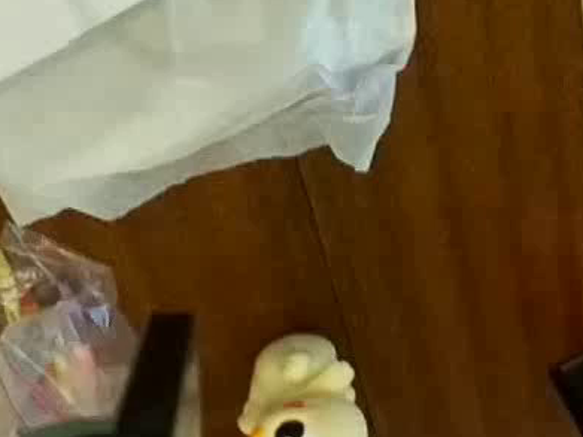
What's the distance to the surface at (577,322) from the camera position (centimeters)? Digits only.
58.6

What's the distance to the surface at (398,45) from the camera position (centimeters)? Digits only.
46.1

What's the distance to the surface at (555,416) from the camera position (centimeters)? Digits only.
62.6

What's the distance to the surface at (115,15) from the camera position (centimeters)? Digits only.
43.5

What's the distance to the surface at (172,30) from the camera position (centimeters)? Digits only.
44.0

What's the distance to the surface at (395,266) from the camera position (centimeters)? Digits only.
54.2

